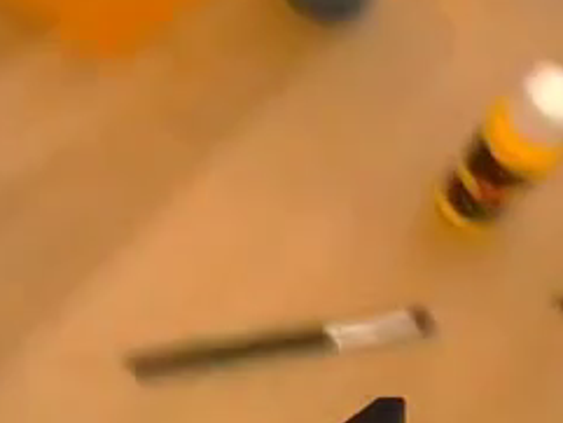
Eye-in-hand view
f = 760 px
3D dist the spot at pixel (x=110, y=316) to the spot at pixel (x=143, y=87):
0.115 metres
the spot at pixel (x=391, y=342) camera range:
0.345 metres
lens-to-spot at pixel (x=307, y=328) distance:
0.342 metres
